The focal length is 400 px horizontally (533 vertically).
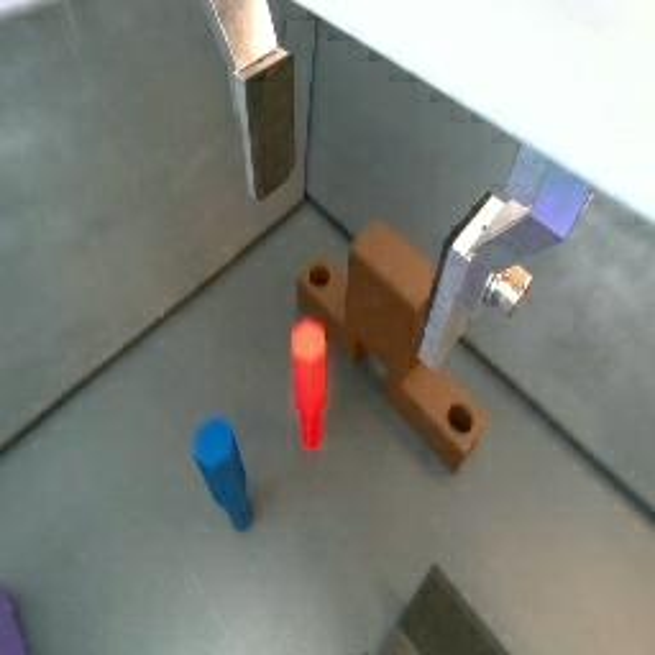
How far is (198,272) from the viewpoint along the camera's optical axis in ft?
1.263

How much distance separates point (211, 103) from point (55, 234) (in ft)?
0.536

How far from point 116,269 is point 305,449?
0.657ft

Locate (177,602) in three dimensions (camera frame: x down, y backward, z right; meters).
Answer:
(0.136, -0.265, -0.095)

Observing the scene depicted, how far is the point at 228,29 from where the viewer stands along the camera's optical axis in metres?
0.130

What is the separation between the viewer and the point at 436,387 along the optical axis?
1.009 feet

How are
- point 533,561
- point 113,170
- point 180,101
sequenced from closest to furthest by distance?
point 533,561
point 113,170
point 180,101

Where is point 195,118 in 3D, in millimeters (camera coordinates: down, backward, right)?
(-149, -374, -116)

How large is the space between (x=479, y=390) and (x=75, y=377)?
341mm

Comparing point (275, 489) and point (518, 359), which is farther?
point (518, 359)

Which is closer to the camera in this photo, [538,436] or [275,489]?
[275,489]

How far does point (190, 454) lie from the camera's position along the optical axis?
12.34 inches

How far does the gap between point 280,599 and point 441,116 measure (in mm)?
326

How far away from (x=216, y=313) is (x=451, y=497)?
0.237 m

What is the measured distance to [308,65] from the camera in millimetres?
435

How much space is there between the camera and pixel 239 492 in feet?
0.798

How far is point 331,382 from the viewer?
34.5 cm

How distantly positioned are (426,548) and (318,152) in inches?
12.51

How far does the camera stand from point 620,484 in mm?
300

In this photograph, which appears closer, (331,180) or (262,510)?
(262,510)

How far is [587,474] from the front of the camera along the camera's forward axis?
12.08 inches

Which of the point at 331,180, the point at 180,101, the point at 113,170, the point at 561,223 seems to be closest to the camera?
the point at 561,223

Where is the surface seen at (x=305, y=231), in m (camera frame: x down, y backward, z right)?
(-0.079, -0.430, -0.015)
